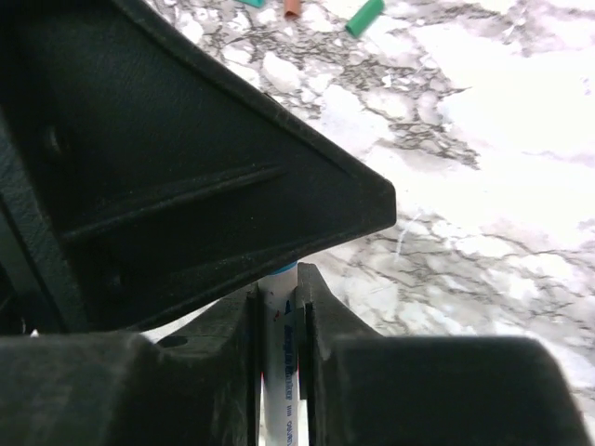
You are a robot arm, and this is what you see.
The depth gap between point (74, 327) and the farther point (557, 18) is seventeen centimetres.
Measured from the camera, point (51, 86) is seven centimetres away.
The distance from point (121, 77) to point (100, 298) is four centimetres.
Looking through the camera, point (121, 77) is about seven centimetres away.
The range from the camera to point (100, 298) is seven centimetres.
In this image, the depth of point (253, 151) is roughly eight centimetres.
